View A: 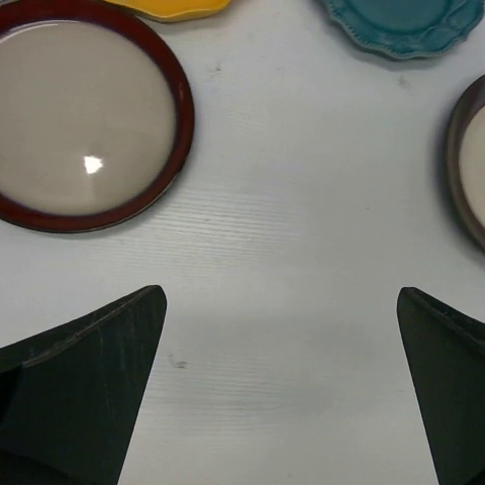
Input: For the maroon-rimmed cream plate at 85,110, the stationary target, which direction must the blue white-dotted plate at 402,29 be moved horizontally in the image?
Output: left
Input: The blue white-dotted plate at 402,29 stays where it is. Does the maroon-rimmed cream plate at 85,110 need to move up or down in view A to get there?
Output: up
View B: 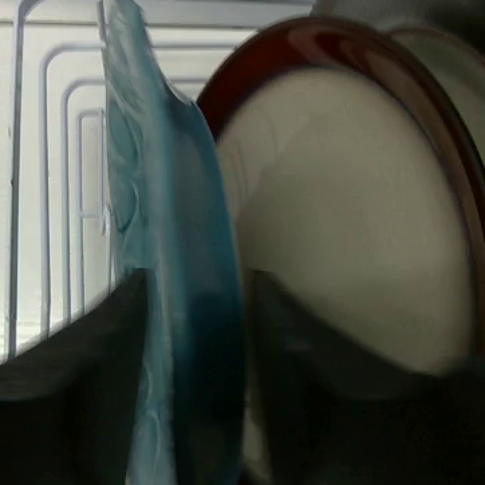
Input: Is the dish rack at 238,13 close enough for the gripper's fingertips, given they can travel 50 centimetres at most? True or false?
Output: true
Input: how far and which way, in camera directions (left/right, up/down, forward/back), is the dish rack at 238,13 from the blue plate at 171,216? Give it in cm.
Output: right: 3.5 / up: 13.6 / forward: 23.5
